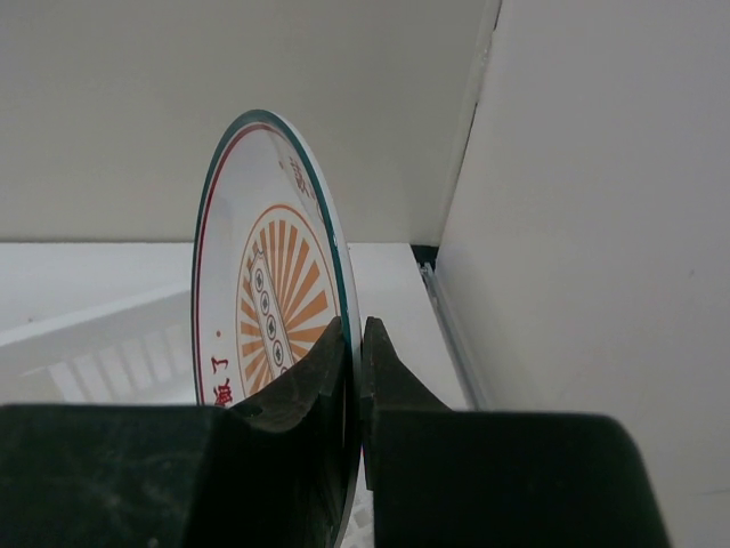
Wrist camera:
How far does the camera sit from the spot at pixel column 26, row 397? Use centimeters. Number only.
38.5
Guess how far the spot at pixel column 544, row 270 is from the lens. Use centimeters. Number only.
47.0
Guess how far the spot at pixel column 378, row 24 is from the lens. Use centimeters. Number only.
50.4
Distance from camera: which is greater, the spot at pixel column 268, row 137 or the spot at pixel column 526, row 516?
spot at pixel column 268, row 137
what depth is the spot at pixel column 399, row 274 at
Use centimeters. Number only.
70.6
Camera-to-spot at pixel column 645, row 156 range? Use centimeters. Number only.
33.3
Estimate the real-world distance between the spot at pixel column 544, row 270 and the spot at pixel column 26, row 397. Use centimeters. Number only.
50.1
